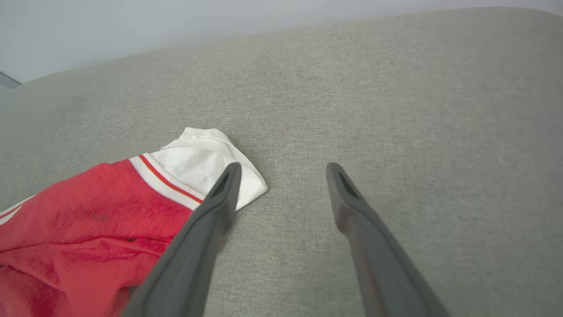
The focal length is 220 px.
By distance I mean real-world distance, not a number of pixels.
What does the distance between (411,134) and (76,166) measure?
387 mm

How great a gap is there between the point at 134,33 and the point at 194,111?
42.2 cm

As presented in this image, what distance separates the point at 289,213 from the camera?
18.2 centimetres

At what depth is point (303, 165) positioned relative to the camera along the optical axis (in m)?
0.199

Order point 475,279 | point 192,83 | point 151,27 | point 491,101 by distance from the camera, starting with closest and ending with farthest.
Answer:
point 475,279 → point 491,101 → point 192,83 → point 151,27

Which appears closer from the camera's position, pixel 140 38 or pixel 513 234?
pixel 513 234

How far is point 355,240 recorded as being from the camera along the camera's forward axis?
0.073 meters

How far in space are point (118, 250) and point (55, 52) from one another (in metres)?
0.731

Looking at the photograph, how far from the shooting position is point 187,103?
269 mm

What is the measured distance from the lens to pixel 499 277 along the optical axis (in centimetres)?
13.8

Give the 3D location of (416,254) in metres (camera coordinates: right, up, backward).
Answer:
(0.099, -0.072, -0.153)

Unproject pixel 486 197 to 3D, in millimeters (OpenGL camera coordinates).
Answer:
(160, -32, -160)

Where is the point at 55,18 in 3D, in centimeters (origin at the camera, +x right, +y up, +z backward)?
(-54.0, 32.9, -47.3)

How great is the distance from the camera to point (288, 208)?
0.184 m

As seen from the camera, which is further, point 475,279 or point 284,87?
point 284,87

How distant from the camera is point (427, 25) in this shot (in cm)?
26.0

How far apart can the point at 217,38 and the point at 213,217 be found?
1.741 ft

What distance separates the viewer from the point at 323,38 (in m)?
0.282

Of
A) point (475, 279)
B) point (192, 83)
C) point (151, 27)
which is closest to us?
point (475, 279)

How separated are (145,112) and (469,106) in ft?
1.201

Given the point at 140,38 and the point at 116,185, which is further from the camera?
the point at 140,38

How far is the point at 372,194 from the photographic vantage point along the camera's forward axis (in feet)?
0.578
